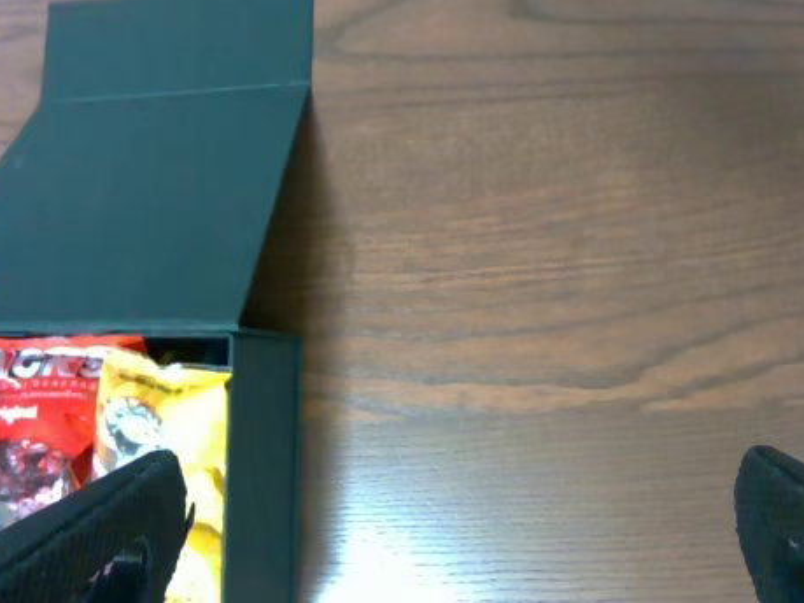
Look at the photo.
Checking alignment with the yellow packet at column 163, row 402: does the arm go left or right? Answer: Left, that's it.
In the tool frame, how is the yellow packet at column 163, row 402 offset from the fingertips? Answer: It's 142 millimetres left, 96 millimetres down and 155 millimetres forward in the gripper's frame.
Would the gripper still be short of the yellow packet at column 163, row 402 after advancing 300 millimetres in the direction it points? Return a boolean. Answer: false
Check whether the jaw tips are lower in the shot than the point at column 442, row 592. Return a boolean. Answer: False.
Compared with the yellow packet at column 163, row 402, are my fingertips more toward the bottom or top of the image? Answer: The fingertips are nearer the bottom of the image than the yellow packet at column 163, row 402.
